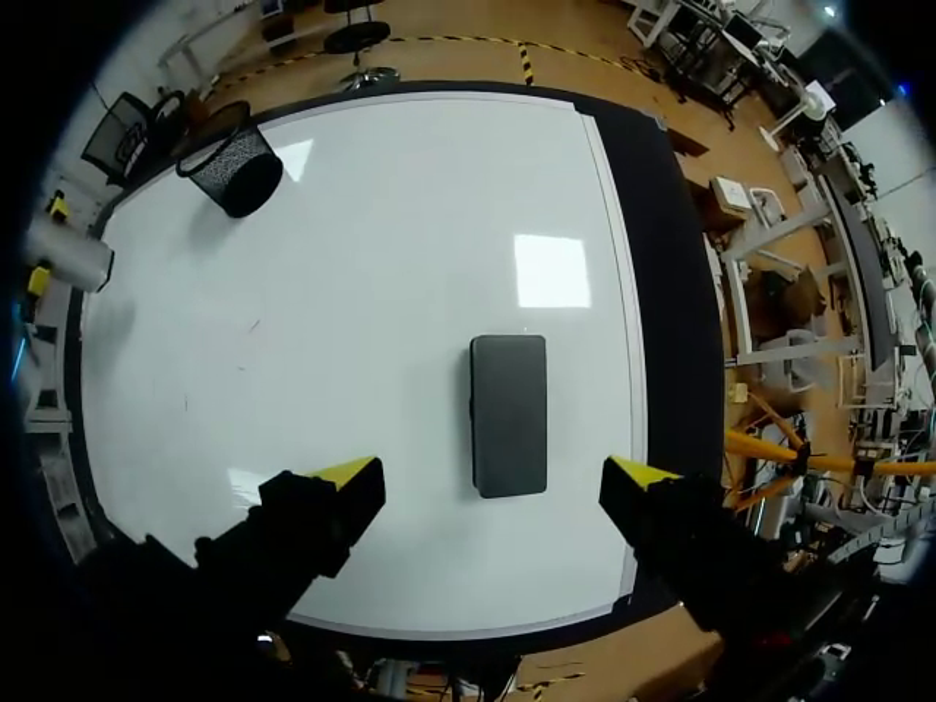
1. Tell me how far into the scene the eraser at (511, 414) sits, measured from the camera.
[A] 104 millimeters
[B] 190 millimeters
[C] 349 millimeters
[B] 190 millimeters
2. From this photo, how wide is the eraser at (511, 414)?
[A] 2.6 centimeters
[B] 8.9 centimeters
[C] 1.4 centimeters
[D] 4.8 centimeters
[D] 4.8 centimeters
